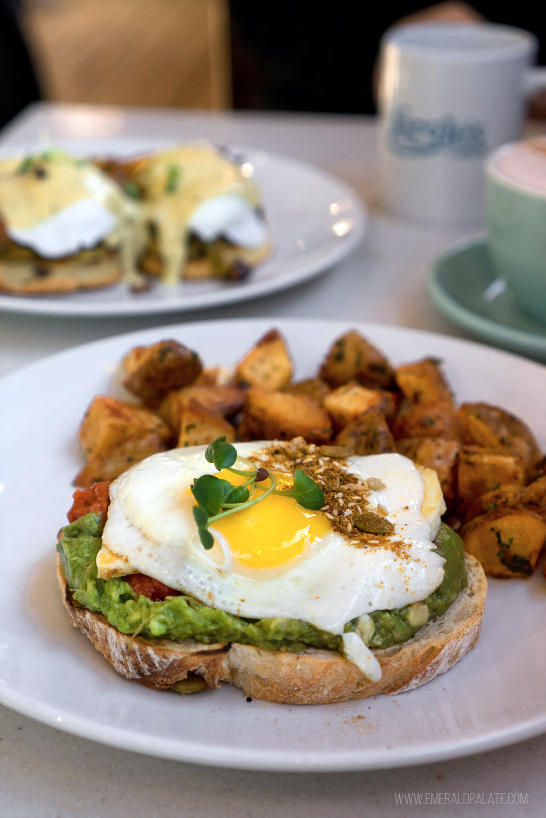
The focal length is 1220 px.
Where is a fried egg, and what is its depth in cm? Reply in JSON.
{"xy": [278, 546], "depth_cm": 35.8}
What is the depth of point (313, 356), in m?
0.511
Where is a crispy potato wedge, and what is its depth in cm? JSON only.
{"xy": [117, 439], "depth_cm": 43.6}
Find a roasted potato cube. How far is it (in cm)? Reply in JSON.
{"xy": [119, 459], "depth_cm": 43.5}
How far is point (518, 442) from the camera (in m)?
0.436
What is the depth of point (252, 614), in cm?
34.9
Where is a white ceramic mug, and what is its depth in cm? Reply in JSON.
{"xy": [448, 113], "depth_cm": 65.8}
